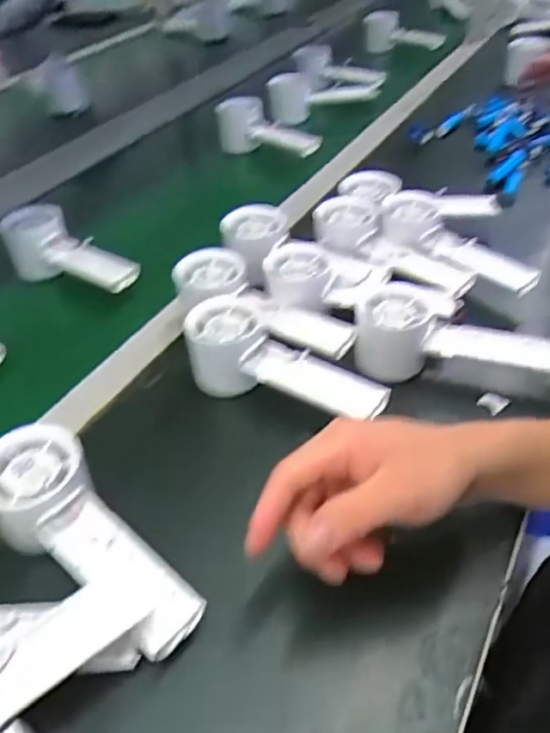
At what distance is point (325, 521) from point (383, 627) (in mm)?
92

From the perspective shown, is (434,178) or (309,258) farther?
(434,178)

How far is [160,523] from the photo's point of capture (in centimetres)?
50.6

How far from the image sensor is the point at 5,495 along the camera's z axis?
361 millimetres

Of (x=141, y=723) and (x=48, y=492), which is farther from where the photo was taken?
(x=48, y=492)

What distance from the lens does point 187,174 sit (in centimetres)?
88.3

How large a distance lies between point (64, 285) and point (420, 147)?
48.5 centimetres

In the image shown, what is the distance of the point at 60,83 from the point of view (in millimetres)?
1086

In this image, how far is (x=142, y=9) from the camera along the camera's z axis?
4.451 ft

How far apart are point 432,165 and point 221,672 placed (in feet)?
2.259

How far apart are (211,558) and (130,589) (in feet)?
0.603

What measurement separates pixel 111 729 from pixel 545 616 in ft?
1.020

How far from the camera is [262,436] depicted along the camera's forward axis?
504mm

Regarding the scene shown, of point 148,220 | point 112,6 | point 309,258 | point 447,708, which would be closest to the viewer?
point 447,708

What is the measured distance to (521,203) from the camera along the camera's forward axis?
68.5 cm

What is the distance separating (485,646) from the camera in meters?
0.336

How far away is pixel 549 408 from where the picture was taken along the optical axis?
0.478 meters

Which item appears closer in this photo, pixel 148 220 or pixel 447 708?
pixel 447 708

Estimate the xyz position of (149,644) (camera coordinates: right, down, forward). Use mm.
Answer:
(-64, 141, 319)

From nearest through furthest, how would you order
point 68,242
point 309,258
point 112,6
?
point 309,258 < point 68,242 < point 112,6

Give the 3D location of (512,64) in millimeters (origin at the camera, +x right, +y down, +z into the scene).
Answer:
(371, -472, 971)

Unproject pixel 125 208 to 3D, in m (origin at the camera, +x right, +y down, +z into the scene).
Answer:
(-0.219, -0.231, 0.914)

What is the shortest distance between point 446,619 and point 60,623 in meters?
0.207
